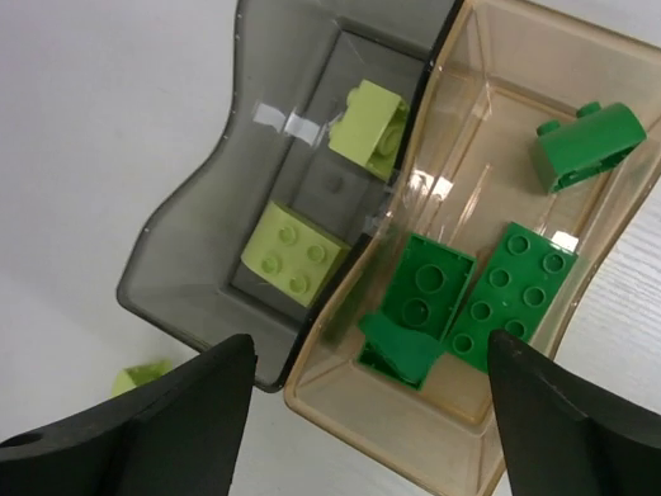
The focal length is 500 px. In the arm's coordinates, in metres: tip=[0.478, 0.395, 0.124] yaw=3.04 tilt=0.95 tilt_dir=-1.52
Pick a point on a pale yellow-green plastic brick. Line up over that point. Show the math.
Pale yellow-green plastic brick: pixel (288, 251)
Spot straight below the gripper: (413, 331)
Error right in the image ~ -0.055 m
Error up in the image ~ 0.036 m
Image right, in the arm's axes = (cos(yaw), sin(yaw)) = (cos(3.04), sin(3.04)) = (-0.995, 0.101)
Image up, in the arm's axes = (-sin(yaw), cos(yaw)) = (-0.101, -0.995)
Move = error right * image right + error up * image up = -0.055 * (-0.995, 0.101) + 0.036 * (-0.101, -0.995) = (0.051, -0.041) m
Target = tip + move = (0.478, 0.395) + (0.051, -0.041) = (0.529, 0.354) m
Distance to move = sqrt(0.051**2 + (-0.041)**2) = 0.065 m
Already lined up (within 0.02 m)? 0.065 >= 0.02, so no
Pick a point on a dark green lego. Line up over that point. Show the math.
Dark green lego: pixel (528, 268)
Spot straight below the gripper: (413, 331)
Error right in the image ~ 0.050 m
Error up in the image ~ 0.026 m
Image right, in the arm's axes = (cos(yaw), sin(yaw)) = (cos(3.04), sin(3.04)) = (-0.995, 0.101)
Image up, in the arm's axes = (-sin(yaw), cos(yaw)) = (-0.101, -0.995)
Move = error right * image right + error up * image up = 0.050 * (-0.995, 0.101) + 0.026 * (-0.101, -0.995) = (-0.052, -0.021) m
Target = tip + move = (0.478, 0.395) + (-0.052, -0.021) = (0.426, 0.374) m
Distance to move = sqrt((-0.052)**2 + (-0.021)**2) = 0.056 m
Already lined up (within 0.02 m)? 0.056 >= 0.02, so no
